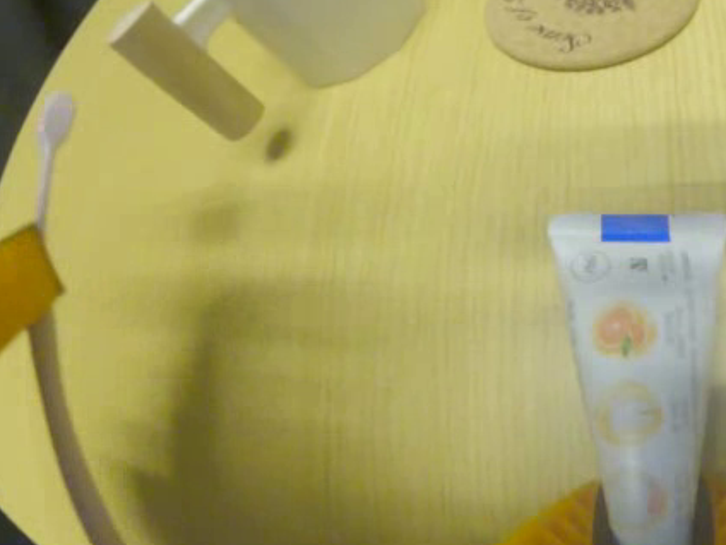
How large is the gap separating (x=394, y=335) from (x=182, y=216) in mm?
154

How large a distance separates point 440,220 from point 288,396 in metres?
0.094

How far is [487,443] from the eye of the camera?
166mm

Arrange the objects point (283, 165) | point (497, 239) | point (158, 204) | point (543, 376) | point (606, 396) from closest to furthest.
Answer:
1. point (606, 396)
2. point (543, 376)
3. point (497, 239)
4. point (283, 165)
5. point (158, 204)

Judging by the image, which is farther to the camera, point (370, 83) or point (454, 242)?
point (370, 83)

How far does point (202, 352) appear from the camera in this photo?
0.816ft

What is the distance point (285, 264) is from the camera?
0.234 m

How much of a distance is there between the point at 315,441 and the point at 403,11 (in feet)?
0.666

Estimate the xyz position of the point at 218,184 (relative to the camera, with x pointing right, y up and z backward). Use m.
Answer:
(-0.077, 0.049, -0.278)

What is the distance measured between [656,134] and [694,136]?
13 mm

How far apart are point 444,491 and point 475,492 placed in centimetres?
1.1

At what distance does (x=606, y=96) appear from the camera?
182 millimetres

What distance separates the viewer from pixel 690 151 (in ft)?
0.519

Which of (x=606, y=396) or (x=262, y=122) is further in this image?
(x=262, y=122)

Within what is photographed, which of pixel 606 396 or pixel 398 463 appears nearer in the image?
pixel 606 396

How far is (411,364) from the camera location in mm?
188

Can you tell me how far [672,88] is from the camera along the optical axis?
0.170 meters

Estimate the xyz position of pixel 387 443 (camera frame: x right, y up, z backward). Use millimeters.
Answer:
(5, -64, -185)

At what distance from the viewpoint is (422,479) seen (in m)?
0.175

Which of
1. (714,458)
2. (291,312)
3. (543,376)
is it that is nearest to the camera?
(714,458)

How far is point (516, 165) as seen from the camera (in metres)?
0.191

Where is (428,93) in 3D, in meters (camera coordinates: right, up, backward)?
(0.022, 0.083, -0.225)
